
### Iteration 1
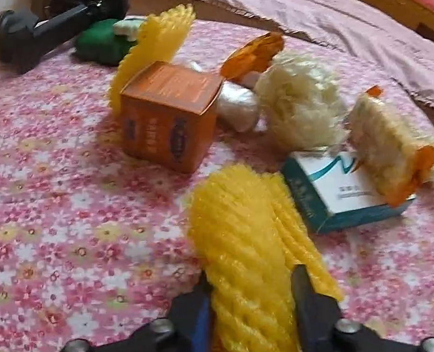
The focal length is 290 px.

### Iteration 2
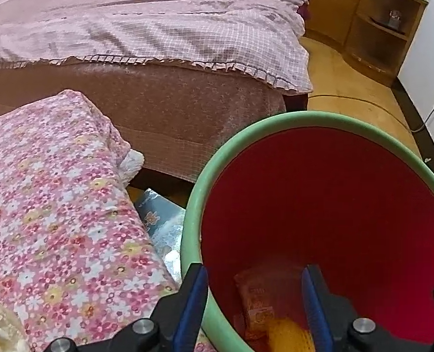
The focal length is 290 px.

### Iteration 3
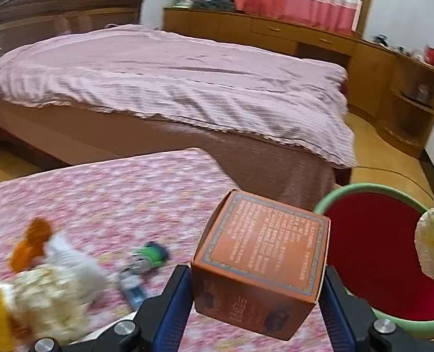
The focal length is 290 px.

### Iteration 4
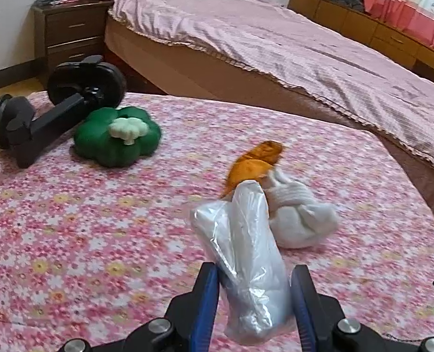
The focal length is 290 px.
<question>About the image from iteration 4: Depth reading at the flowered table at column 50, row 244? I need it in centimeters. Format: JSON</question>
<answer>{"estimate_cm": 19.2}</answer>

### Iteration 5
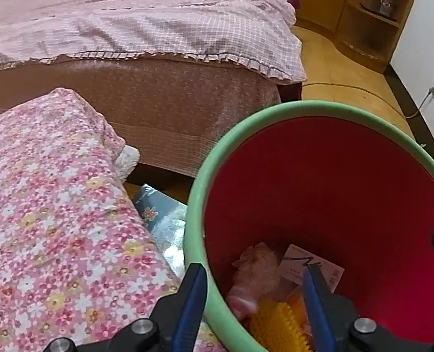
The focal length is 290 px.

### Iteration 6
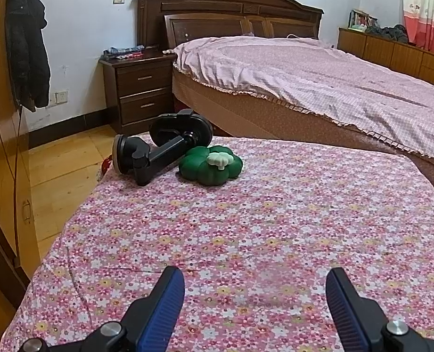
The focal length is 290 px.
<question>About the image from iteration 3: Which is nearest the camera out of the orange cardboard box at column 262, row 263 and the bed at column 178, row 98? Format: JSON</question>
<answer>{"estimate": "orange cardboard box"}</answer>
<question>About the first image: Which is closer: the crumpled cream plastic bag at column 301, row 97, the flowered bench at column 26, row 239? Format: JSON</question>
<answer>{"estimate": "flowered bench"}</answer>
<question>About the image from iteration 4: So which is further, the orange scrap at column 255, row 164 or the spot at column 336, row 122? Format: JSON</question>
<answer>{"estimate": "spot at column 336, row 122"}</answer>
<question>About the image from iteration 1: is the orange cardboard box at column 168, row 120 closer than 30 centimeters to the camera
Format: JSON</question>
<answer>{"estimate": true}</answer>
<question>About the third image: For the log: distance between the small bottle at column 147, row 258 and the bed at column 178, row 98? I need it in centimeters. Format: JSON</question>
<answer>{"estimate_cm": 77.3}</answer>
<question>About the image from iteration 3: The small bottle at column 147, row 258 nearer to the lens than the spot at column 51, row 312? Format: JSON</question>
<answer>{"estimate": false}</answer>
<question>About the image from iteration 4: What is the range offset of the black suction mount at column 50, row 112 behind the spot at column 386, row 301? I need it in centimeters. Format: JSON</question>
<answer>{"estimate_cm": 6.2}</answer>
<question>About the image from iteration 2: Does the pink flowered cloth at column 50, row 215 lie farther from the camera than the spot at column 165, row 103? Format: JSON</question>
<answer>{"estimate": false}</answer>
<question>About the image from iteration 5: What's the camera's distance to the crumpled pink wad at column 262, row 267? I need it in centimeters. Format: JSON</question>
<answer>{"estimate_cm": 34.7}</answer>
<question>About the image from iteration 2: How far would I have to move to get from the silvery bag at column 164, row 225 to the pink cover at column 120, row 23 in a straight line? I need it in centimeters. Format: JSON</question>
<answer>{"estimate_cm": 61.1}</answer>
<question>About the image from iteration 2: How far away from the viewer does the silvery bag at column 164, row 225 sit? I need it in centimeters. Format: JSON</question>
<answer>{"estimate_cm": 46.0}</answer>
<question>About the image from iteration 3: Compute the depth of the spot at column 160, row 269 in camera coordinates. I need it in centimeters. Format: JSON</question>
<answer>{"estimate_cm": 27.7}</answer>
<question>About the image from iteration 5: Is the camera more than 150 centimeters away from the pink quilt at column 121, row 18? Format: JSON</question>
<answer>{"estimate": false}</answer>
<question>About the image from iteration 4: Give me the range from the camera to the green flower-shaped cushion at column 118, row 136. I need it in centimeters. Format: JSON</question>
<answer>{"estimate_cm": 25.9}</answer>
